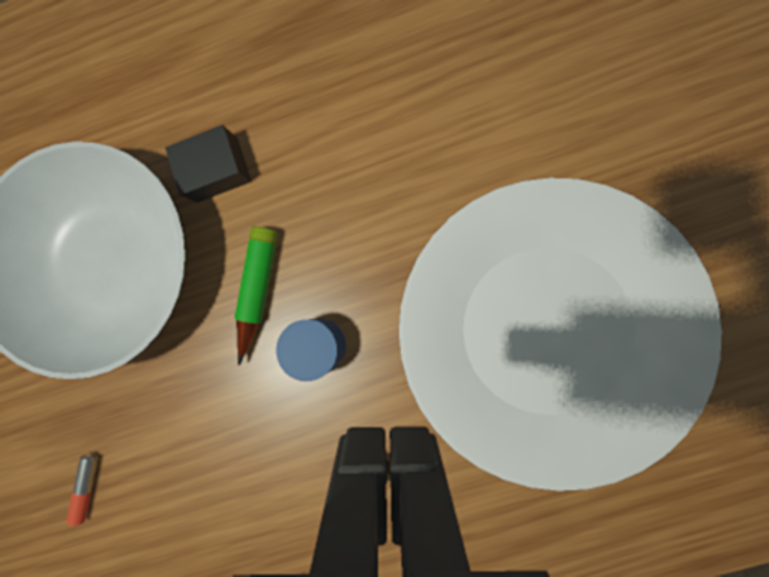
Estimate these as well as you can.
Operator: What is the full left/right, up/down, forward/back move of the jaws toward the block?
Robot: 0.112 metres left, 0.105 metres up, 0.169 metres forward
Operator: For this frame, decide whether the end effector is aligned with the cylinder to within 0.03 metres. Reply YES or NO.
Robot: NO
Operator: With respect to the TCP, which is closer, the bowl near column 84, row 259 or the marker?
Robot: the marker
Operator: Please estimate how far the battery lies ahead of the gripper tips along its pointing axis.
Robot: 0.156 metres
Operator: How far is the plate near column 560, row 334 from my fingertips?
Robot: 0.181 metres
